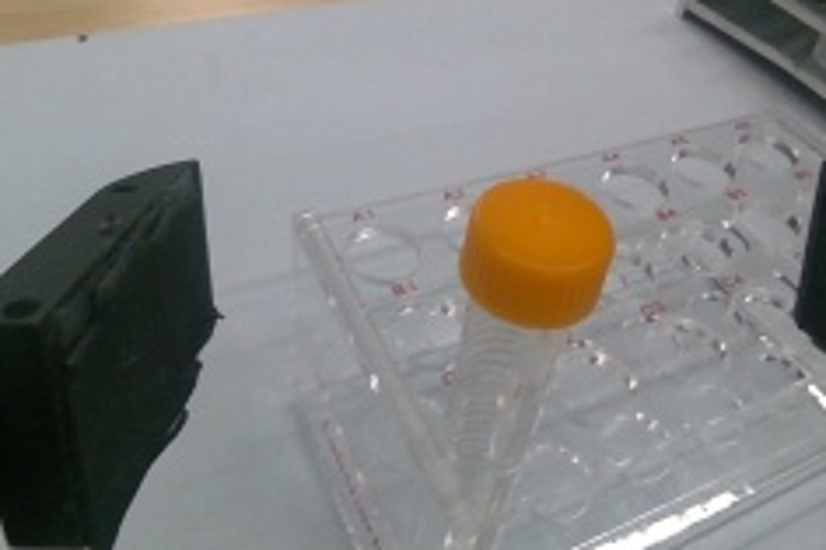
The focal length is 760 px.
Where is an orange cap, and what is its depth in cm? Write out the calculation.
Position in the image: (537, 243)
Endpoints: (467, 229), (603, 275)
Size in pixels = √((603 − 467)² + (275 − 229)²) = 144 px
Physical size ≈ 2.0 cm
Distance = focal length × physical size ÷ size in pixels = 760 × 2.0 ÷ 144 = 10.6 cm
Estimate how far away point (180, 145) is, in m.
0.30
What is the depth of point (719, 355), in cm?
16.0
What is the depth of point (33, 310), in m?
0.06
